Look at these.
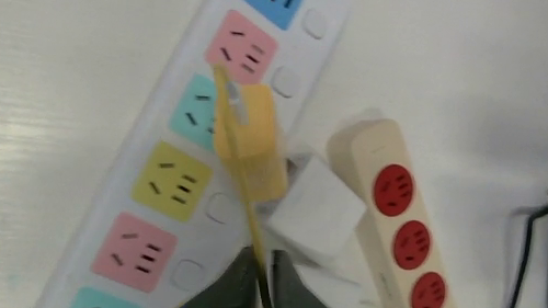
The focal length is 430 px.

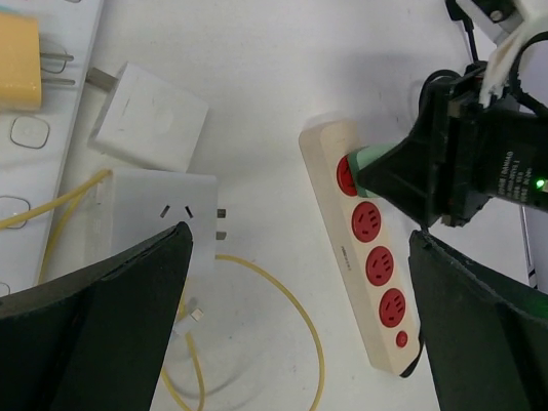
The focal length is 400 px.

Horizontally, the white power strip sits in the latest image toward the right.
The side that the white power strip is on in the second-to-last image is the left.
